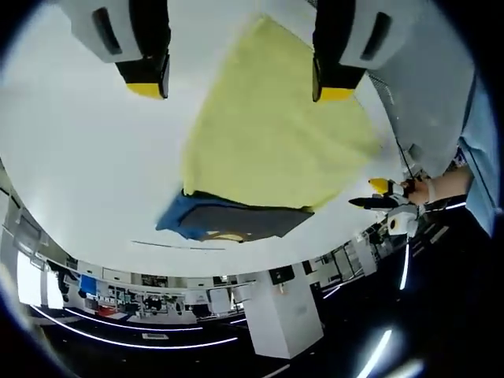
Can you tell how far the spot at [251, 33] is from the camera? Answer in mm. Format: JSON {"value_mm": 104}
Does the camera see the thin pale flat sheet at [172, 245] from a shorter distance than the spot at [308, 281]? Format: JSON {"value": true}
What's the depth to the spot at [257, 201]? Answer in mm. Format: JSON {"value_mm": 306}
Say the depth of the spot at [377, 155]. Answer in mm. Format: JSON {"value_mm": 290}
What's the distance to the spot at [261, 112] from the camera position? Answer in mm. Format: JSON {"value_mm": 169}
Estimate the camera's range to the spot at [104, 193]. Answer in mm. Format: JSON {"value_mm": 205}
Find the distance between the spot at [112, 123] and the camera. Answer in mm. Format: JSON {"value_mm": 133}
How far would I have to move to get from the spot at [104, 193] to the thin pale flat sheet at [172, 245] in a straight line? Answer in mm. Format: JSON {"value_mm": 268}
